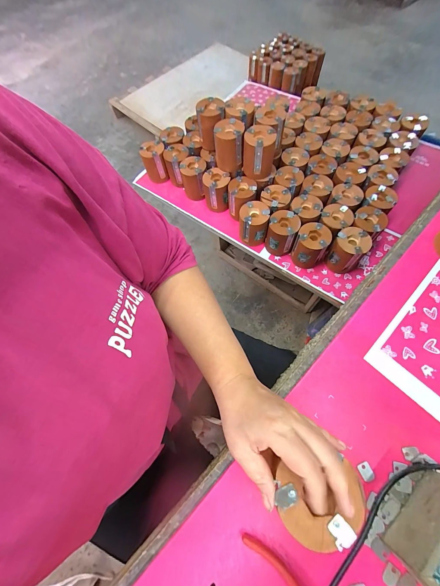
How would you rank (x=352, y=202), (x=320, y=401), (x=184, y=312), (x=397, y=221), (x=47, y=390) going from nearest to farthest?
(x=47, y=390)
(x=184, y=312)
(x=320, y=401)
(x=352, y=202)
(x=397, y=221)

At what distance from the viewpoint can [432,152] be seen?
35.51 inches

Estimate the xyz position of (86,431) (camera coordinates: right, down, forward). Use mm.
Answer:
(-98, 101, 180)

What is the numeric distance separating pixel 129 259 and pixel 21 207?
9.0 centimetres

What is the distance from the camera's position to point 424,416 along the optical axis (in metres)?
0.328

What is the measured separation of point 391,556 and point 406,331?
0.270 metres

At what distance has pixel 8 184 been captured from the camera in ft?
0.450

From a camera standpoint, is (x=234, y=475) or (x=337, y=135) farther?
(x=337, y=135)

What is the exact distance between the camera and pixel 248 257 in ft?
3.691

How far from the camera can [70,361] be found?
165 mm

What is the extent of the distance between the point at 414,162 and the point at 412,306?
0.755 metres

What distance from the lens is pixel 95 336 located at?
0.177 meters

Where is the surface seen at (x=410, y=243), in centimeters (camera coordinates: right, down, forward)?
(33.4, -8.6, 42.8)

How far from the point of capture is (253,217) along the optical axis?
62.5 cm

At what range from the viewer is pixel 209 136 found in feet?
2.251

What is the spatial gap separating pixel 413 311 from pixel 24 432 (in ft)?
1.574

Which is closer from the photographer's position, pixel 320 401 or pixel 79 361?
pixel 79 361

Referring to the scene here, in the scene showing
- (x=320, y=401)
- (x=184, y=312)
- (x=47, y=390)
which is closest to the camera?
(x=47, y=390)

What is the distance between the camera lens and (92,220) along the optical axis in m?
0.186

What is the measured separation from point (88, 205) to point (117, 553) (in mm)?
514

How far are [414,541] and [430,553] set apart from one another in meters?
0.017

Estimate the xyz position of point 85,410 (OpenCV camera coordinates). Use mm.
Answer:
(-97, 85, 178)

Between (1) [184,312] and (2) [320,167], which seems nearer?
(1) [184,312]
